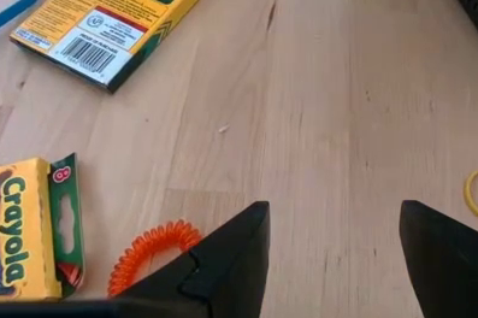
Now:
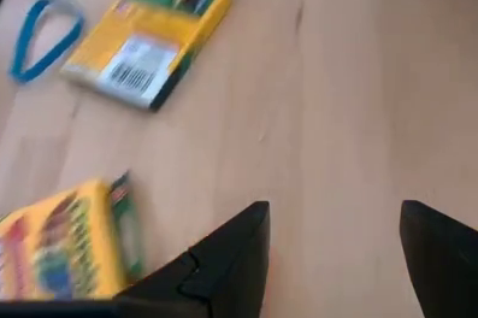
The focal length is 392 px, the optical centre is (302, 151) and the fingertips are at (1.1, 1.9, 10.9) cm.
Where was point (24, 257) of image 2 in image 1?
out of view
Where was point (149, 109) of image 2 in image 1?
[106, 89]
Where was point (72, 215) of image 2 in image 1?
[5, 193]
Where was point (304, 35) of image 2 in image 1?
[275, 34]
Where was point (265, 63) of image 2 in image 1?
[233, 57]
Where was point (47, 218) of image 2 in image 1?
out of view
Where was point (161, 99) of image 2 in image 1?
[120, 80]
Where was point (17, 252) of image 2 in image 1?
out of view
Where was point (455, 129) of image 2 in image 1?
[413, 145]
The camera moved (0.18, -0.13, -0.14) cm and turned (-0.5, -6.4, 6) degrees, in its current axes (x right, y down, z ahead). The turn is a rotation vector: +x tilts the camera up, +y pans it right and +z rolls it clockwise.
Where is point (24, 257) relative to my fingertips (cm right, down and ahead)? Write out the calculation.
Same point in image 1: out of view, so can't triangulate
Depth by eye ~ 19.1 cm
Right of the camera ~ -13.7 cm
Down from the camera ~ 5.2 cm
Offset = (right, down, depth) - fingertips = (-13.7, 5.2, 19.1) - (1.1, 1.9, 10.9) = (-14.8, 3.3, 8.2) cm
If I closed now, would that point be between the fingertips? no
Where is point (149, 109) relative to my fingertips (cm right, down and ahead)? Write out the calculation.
Same point in image 1: (106, 89)
Lens distortion: small
With the camera's turn undone = (106, 89) rotated by (0.5, 6.4, -6) degrees = (153, 106)
Shift in x = 153 - 149 = 4 px, too small to triangulate
Depth by eye ~ 23.0 cm
Right of the camera = (x - centre x) * depth / focal length = (149 - 302) * 23.0 / 392 = -9.0 cm
Down from the camera = (y - centre y) * depth / focal length = (109 - 151) * 23.0 / 392 = -2.5 cm
Offset = (right, down, depth) - fingertips = (-9.0, -2.5, 23.0) - (1.1, 1.9, 10.9) = (-10.1, -4.4, 12.1) cm
If I closed now, would that point be between the fingertips? no
